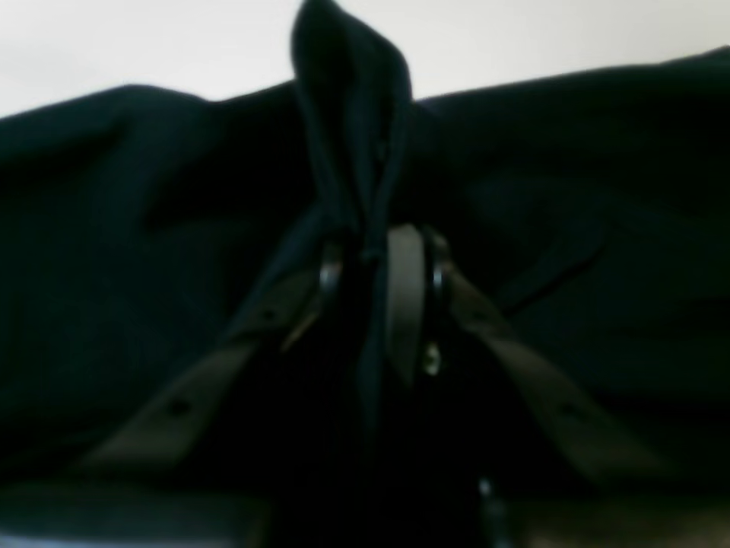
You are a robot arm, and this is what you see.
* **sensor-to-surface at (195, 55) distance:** 19.4 centimeters
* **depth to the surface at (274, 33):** 20.0 centimeters
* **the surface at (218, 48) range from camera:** 19.6 centimeters
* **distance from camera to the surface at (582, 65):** 20.8 centimeters
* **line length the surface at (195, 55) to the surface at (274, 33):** 3.9 centimeters
